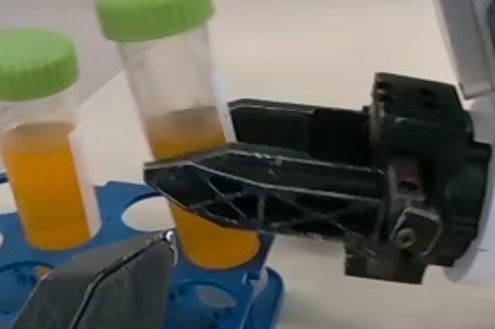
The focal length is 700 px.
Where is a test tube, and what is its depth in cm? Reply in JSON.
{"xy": [22, 71], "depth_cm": 21.9}
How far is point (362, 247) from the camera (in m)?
0.23
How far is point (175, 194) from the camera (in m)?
0.22
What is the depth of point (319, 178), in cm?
21.6
